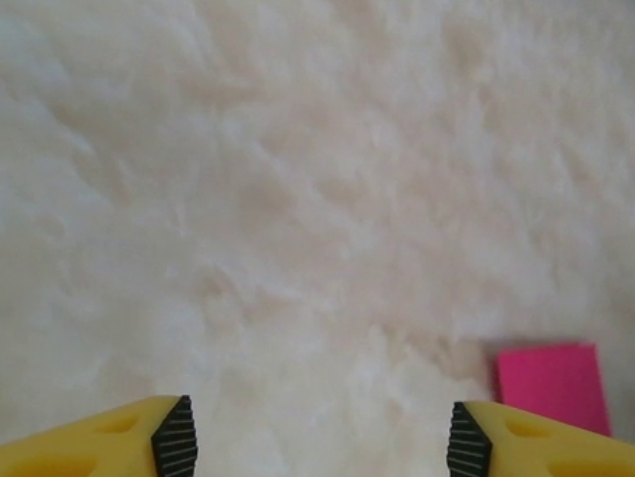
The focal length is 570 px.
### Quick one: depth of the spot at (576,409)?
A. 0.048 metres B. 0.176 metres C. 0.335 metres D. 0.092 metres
C. 0.335 metres

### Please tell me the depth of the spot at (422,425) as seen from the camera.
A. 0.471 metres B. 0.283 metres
B. 0.283 metres

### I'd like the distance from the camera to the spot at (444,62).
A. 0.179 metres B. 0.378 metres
B. 0.378 metres

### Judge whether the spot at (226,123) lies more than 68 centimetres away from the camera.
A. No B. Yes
A. No

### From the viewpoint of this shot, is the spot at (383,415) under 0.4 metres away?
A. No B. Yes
B. Yes

